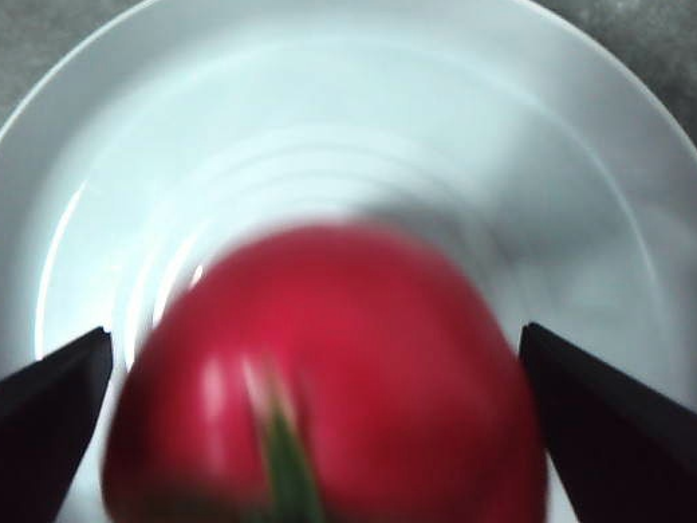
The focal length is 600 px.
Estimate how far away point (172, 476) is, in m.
0.084
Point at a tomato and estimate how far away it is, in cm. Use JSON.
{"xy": [331, 376], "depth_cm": 8.5}
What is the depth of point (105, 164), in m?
0.158
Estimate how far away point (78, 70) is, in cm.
14.9
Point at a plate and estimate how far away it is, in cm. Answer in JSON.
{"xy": [318, 79], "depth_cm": 15.2}
